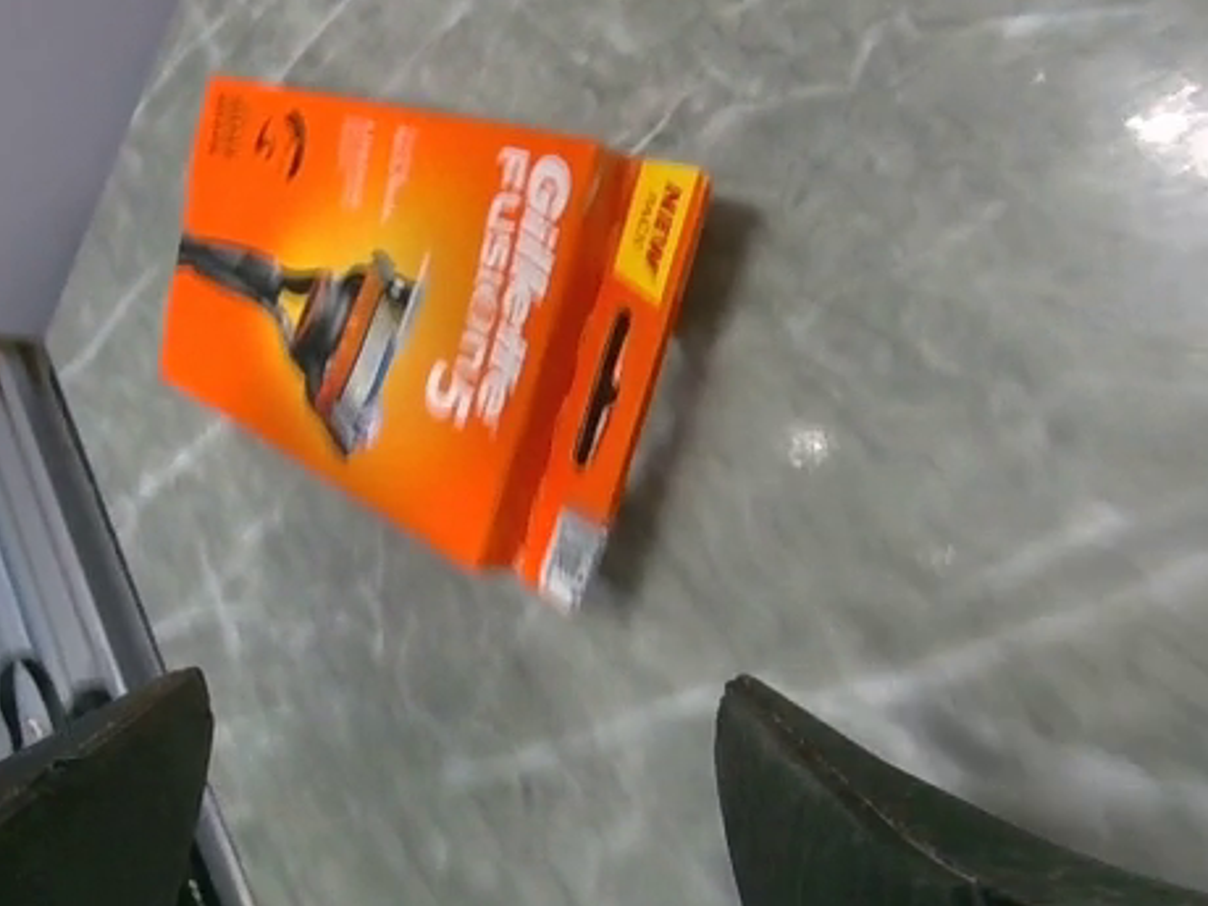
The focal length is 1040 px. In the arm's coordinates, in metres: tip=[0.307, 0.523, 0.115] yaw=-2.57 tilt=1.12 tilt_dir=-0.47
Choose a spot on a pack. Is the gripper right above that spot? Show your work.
Pack: pixel (421, 313)
Going straight down, the gripper lands at: (800, 665)
Error right in the picture ≈ -0.089 m
Error up in the picture ≈ 0.086 m
Picture right, in the arm's axes = (cos(yaw), sin(yaw)) = (cos(-2.57), sin(-2.57)) = (-0.841, -0.541)
Picture up, in the arm's axes = (-sin(yaw), cos(yaw)) = (0.541, -0.841)
Move = error right × picture right + error up × picture up = -0.089 × (-0.841, -0.541) + 0.086 × (0.541, -0.841) = (0.121, -0.024) m
Target = tip + move = (0.307, 0.523) + (0.121, -0.024) = (0.428, 0.499) m
Length of the move = √(0.121² + (-0.024)²) = 0.123 m
Lined up (within 0.02 m)? 0.123 ≥ 0.02, so no
